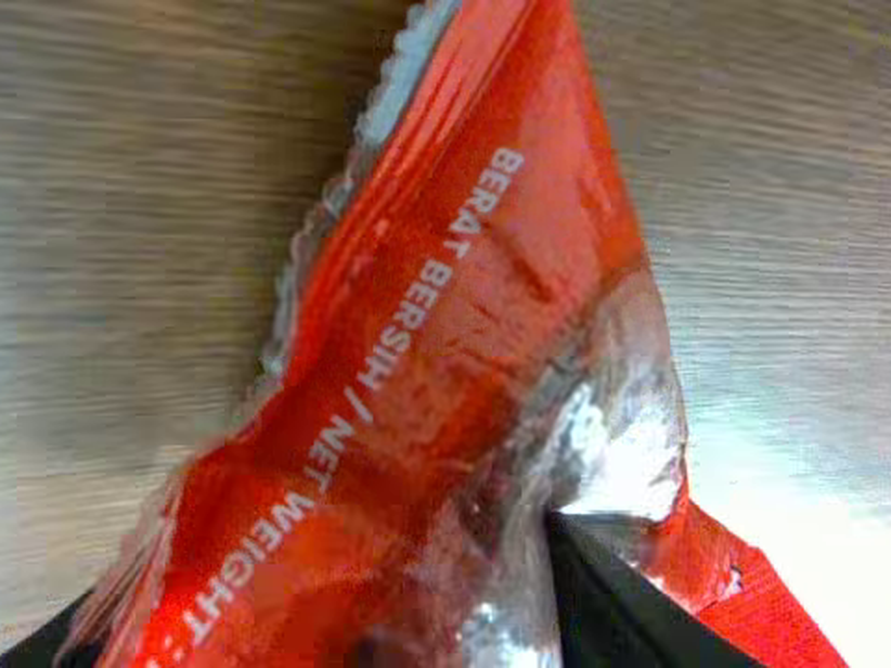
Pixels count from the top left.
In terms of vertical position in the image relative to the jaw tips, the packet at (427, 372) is further up.
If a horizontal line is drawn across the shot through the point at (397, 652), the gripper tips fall above it.
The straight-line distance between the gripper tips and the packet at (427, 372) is 0.04 meters.
